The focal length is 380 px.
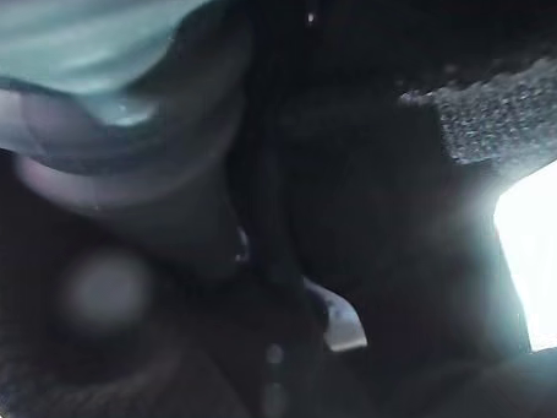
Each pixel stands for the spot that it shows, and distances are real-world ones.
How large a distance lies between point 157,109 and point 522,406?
0.271 ft

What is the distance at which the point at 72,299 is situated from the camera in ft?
0.198

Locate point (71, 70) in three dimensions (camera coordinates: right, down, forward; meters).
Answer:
(-0.027, -0.018, 0.051)

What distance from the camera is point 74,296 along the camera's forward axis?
0.198ft

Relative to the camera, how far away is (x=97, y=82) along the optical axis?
5.3cm

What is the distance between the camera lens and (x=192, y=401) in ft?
0.199

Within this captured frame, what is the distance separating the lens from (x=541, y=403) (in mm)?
71

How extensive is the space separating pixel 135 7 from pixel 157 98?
0.46 inches

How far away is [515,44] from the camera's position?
0.065 m

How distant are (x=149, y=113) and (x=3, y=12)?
20 mm

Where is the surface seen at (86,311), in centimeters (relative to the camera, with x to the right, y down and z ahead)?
(-3.1, 1.7, 6.0)

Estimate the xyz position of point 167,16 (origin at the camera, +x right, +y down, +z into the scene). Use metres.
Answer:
(-0.014, -0.024, 0.049)

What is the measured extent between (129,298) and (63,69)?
3.5cm

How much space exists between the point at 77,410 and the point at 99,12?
2.10 inches

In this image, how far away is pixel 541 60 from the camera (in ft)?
0.207

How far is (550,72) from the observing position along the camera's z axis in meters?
0.063

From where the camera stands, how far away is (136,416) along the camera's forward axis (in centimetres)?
5.6
